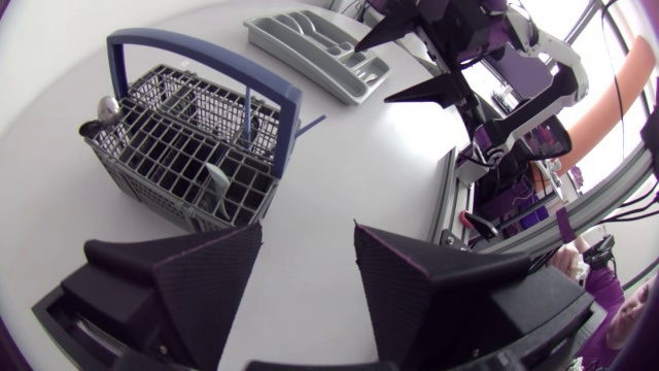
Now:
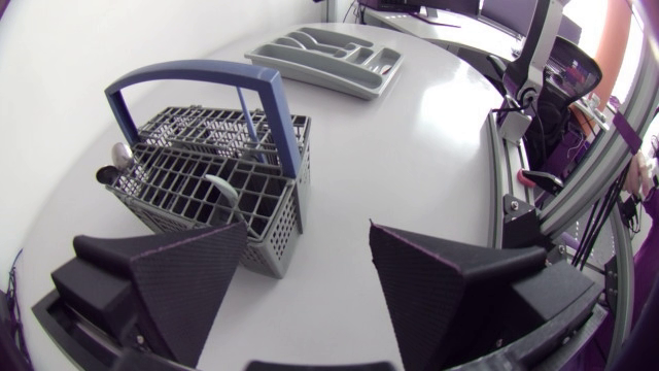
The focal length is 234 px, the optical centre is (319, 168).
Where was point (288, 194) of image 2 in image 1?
[273, 192]
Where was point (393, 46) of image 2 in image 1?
[385, 58]
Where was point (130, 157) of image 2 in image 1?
[116, 112]
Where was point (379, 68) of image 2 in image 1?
[365, 75]
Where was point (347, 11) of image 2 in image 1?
[350, 4]
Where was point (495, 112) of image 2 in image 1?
[458, 153]
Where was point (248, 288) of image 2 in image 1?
hidden
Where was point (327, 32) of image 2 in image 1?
[327, 22]
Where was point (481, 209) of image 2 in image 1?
[419, 234]
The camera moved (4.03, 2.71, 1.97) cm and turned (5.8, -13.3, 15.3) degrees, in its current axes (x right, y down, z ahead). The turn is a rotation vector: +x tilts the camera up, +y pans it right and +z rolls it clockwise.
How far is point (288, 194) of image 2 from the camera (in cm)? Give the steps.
Same point in image 1: (273, 192)
Lens distortion: small
With the camera's turn undone = (273, 192) rotated by (-5.8, 13.3, -15.3) degrees = (338, 220)
Shift in x = 338 - 288 = 50 px
Pixels from centre = 338 - 319 = 19 px
Depth = (focal length * move right - pixels from centre * move ahead) / shift = (234 * 4.03 - 19 * 1.97) / 50 = (943.02 - 37.43) / 50 = 905.59 / 50 = 18.1 cm
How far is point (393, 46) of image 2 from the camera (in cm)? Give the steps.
Same point in image 1: (385, 58)
Lens distortion: too large to triangulate
Depth: about 72.4 cm
